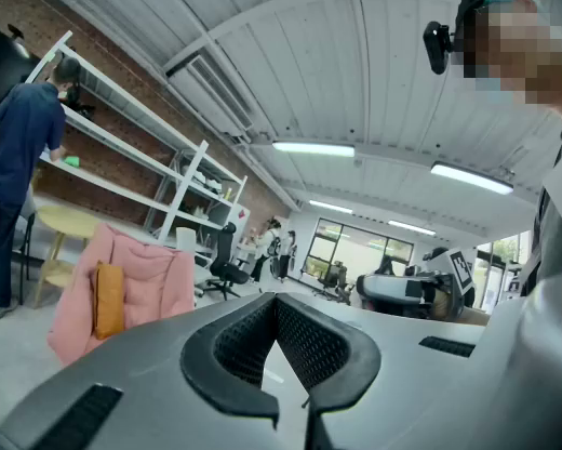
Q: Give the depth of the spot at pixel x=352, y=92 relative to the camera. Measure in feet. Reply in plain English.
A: Around 4.6 ft.
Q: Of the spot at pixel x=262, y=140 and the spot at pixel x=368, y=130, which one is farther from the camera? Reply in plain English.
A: The spot at pixel x=262, y=140 is more distant.
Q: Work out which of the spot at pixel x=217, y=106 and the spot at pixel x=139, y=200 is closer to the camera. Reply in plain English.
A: Looks like the spot at pixel x=139, y=200.
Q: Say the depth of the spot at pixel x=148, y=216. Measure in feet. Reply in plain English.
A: Depth: 6.3 ft.
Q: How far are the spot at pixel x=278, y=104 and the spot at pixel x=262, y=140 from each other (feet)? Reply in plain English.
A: About 3.2 ft.
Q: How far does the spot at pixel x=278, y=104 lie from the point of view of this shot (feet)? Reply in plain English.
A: The depth is 6.3 ft.
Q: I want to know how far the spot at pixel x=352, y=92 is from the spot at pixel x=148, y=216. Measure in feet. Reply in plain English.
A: Estimated: 10.1 ft.
